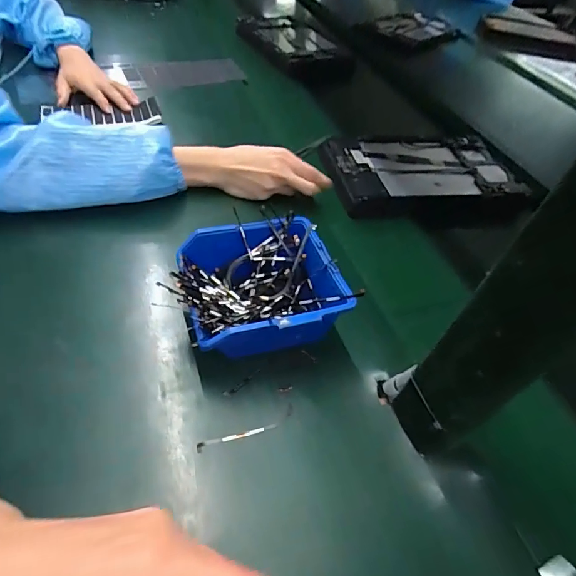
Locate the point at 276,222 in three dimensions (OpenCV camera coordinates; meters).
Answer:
(-0.012, -0.059, 0.377)

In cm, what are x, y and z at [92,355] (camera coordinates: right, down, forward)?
(-16.2, 5.6, 32.9)

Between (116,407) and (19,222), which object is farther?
(19,222)

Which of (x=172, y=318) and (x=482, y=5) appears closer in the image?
(x=172, y=318)

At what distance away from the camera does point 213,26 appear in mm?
922

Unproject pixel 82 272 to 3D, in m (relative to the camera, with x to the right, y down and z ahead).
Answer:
(-0.207, -0.016, 0.400)

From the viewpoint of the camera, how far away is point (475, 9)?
139.1cm

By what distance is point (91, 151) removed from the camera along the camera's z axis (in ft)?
1.35

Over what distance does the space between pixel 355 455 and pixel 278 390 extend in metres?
0.07

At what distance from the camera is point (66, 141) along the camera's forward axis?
0.40 m

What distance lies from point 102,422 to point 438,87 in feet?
3.74

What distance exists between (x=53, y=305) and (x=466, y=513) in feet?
1.24

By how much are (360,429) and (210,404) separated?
0.12 meters

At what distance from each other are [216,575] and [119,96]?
0.61 meters

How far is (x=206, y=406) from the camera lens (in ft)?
1.03

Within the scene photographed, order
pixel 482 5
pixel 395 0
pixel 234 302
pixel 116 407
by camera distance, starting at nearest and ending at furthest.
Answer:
pixel 116 407, pixel 234 302, pixel 482 5, pixel 395 0

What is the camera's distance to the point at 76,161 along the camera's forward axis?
0.41 m

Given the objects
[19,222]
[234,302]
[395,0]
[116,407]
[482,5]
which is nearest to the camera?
[116,407]

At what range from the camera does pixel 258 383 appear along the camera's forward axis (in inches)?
13.19

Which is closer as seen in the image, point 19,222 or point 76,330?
point 76,330

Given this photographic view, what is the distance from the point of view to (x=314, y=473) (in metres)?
0.30

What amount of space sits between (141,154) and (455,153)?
435 millimetres

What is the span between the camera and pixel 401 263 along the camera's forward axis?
20.52 inches
